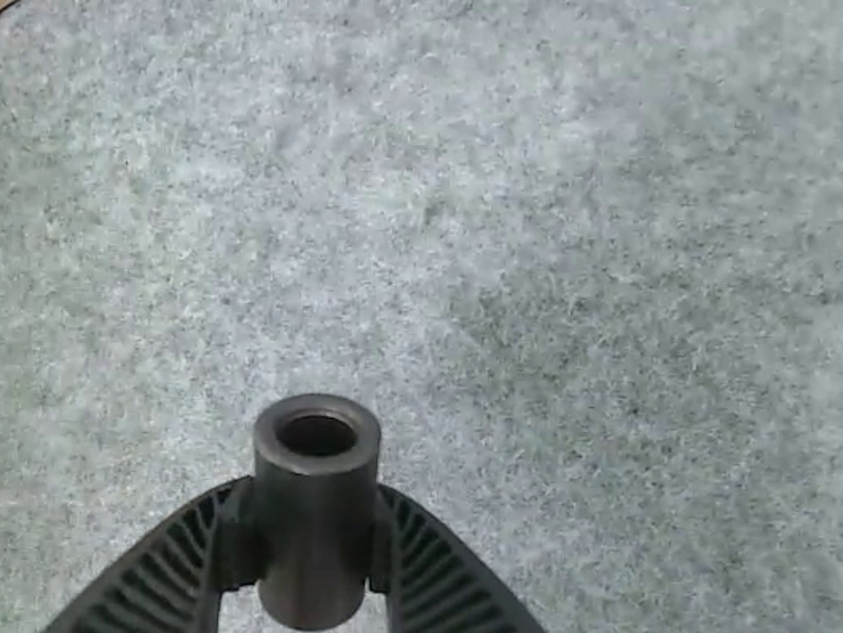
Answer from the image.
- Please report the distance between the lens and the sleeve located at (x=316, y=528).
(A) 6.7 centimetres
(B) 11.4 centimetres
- B
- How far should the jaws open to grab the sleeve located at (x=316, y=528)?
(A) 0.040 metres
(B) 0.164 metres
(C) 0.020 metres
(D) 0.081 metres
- C
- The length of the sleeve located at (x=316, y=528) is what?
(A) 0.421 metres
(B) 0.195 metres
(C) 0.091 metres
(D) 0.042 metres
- D
